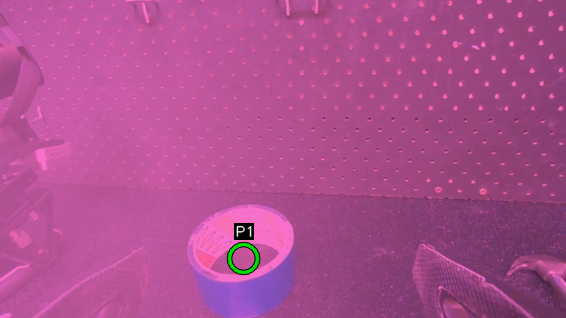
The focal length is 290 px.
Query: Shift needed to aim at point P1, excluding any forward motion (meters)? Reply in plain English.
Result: Move 0.041 metres left and 0.152 metres down.
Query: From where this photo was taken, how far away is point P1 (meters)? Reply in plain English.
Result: Approximately 0.293 metres.
